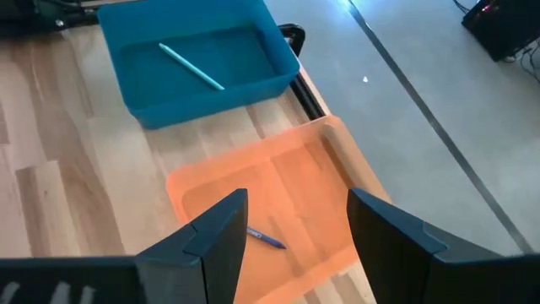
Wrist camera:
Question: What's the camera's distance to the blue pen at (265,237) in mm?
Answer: 370 mm from the camera.

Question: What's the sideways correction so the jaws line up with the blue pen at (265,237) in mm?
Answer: My estimate is 25 mm left.

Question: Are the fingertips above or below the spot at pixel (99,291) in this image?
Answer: In the image, the fingertips are above the spot at pixel (99,291).

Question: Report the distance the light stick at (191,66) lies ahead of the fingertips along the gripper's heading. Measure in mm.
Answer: Estimated 375 mm.

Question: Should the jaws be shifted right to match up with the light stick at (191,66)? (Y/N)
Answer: N

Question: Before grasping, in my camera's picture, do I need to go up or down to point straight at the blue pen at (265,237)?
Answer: Go down to aim at the blue pen at (265,237).

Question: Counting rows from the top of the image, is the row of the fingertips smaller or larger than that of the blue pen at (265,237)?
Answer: The row number is smaller for the fingertips.

